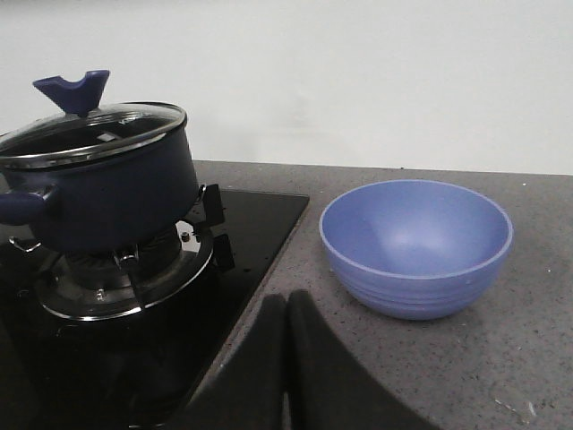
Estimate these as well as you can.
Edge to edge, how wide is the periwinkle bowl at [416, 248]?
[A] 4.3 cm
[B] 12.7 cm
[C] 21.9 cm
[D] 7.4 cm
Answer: B
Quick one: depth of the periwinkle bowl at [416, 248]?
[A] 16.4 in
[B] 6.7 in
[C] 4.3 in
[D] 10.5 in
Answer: A
